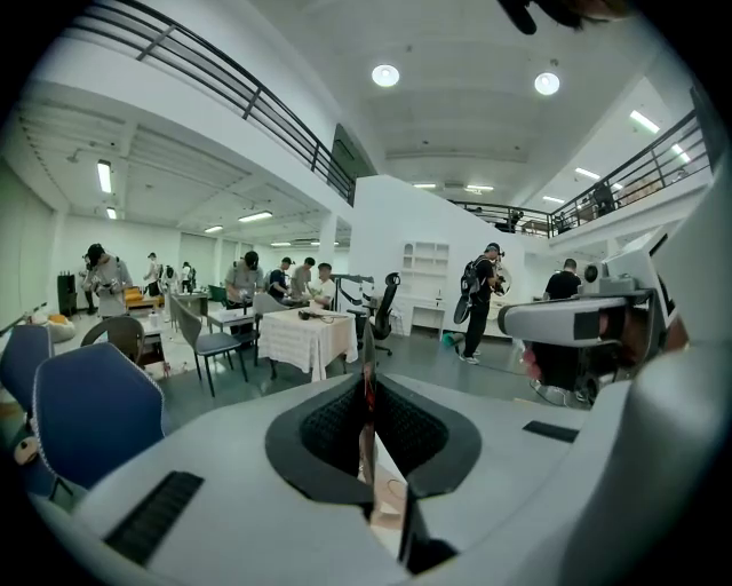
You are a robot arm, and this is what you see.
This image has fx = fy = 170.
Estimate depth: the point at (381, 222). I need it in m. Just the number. 4.22
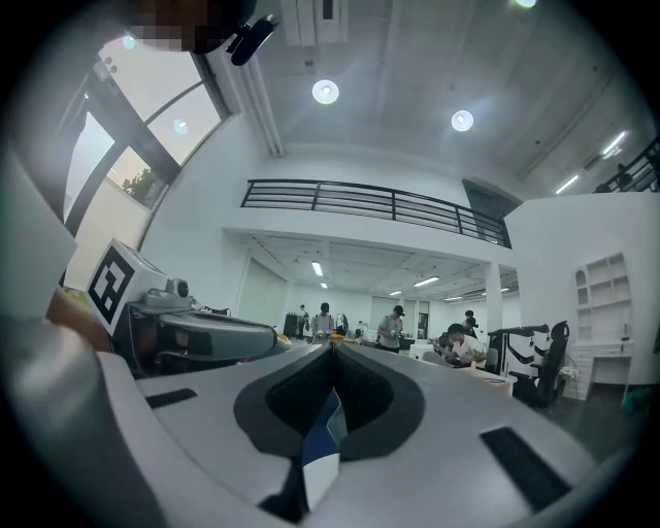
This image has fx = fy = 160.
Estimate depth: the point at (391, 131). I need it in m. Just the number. 3.10
